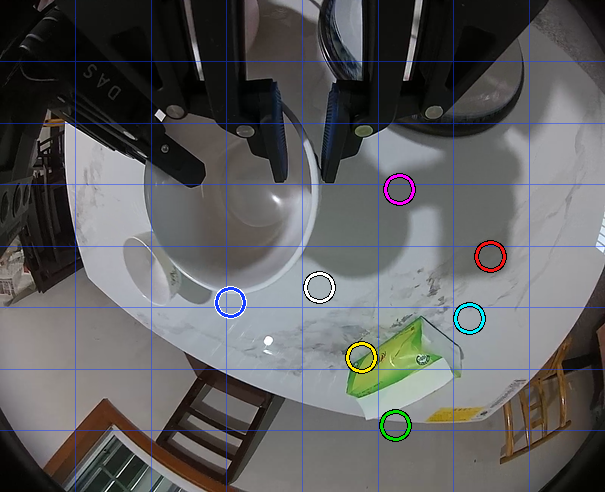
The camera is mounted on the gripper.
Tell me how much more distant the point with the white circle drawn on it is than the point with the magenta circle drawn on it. About 6.5cm further away.
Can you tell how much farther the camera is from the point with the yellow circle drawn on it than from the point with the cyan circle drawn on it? Roughly 6.7cm farther from the camera.
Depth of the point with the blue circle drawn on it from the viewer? Close to 32.6cm.
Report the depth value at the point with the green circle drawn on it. About 68.4cm from the camera.
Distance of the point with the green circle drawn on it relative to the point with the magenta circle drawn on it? Close to 102.3cm.
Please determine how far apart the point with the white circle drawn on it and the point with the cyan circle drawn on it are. Best guess: 20.2cm.
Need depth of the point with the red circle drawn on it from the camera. It's 19.5cm away.
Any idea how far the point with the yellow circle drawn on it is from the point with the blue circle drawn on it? approx 20.9cm
